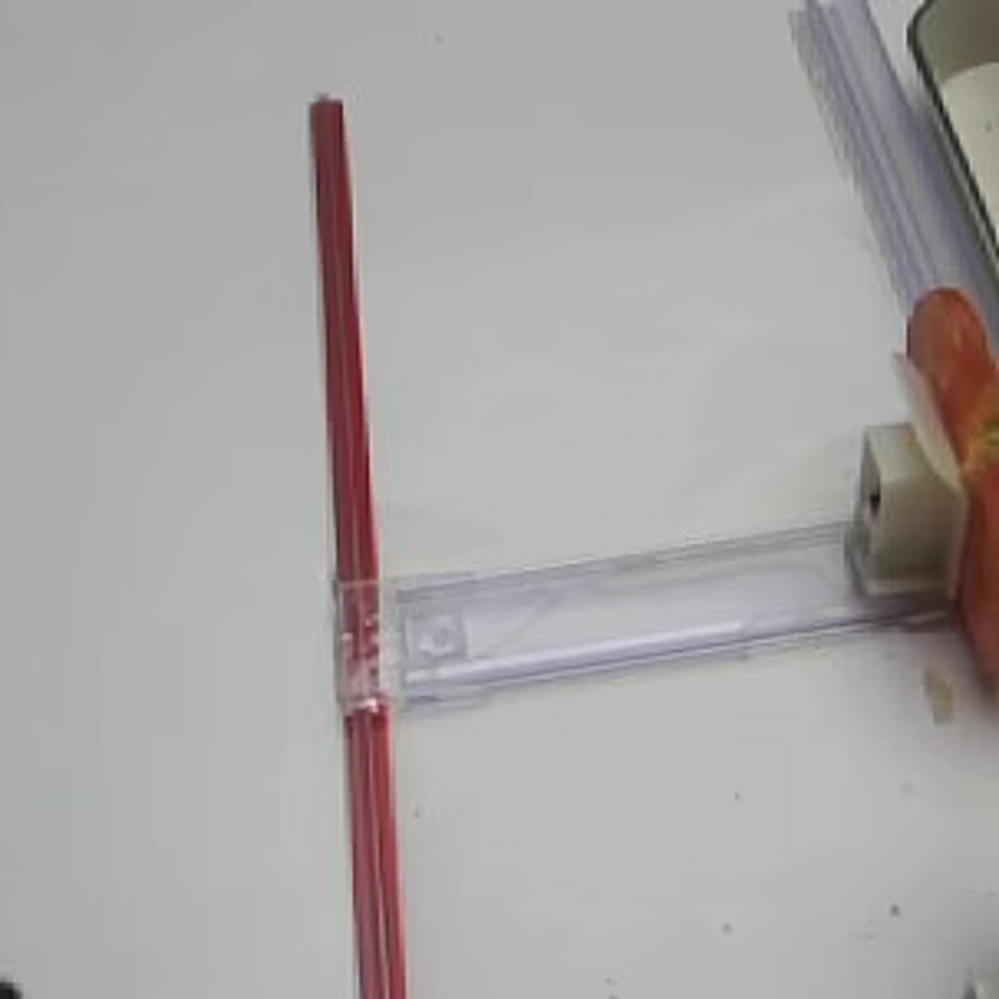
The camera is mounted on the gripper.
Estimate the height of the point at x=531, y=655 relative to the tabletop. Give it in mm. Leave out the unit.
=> 0
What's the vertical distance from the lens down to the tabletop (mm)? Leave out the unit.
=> 326
